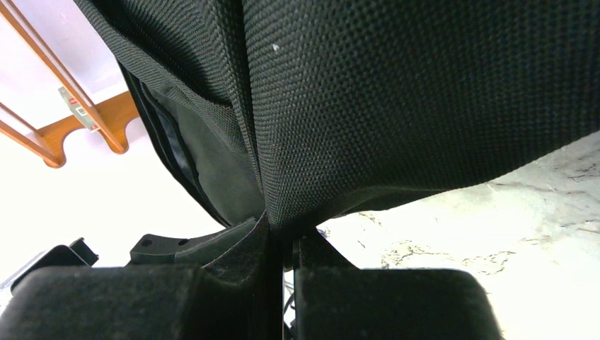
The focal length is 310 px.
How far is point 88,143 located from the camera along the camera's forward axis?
0.821m

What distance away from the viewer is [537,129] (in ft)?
0.242

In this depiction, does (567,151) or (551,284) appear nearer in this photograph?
(567,151)

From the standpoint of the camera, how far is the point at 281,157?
8.7 centimetres

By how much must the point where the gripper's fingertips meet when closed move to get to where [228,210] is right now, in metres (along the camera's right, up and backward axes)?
(-0.057, -0.014, -0.114)

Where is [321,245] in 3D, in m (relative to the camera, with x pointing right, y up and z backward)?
(0.006, -0.022, -0.093)

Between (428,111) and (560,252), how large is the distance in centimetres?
9.5

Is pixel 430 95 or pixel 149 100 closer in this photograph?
pixel 430 95

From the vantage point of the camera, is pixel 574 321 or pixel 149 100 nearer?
pixel 574 321

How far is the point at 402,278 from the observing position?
32 millimetres

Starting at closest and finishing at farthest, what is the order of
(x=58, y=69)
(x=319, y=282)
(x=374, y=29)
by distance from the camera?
1. (x=319, y=282)
2. (x=374, y=29)
3. (x=58, y=69)

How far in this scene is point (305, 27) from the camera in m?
0.060

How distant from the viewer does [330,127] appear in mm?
74

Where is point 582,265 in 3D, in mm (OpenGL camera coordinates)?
(104, -35, -113)

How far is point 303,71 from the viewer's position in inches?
2.59

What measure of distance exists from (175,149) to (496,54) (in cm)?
27.2

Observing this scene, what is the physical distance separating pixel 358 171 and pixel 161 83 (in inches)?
3.32

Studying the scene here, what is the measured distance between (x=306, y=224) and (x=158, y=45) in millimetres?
81

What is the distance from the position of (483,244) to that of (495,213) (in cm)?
2.3

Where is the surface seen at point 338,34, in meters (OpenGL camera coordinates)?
(0.007, 0.027, -0.059)

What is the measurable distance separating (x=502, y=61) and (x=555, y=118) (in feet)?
0.069

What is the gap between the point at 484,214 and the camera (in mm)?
138

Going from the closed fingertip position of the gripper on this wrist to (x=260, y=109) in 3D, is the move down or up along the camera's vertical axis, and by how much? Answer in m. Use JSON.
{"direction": "up", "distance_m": 0.035}

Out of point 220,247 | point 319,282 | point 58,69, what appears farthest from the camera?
point 58,69

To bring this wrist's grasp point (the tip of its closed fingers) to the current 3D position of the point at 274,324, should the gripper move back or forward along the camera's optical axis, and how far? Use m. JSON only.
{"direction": "back", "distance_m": 0.075}

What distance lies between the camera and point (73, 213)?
2.540ft

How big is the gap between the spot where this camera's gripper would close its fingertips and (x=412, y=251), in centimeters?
10.5
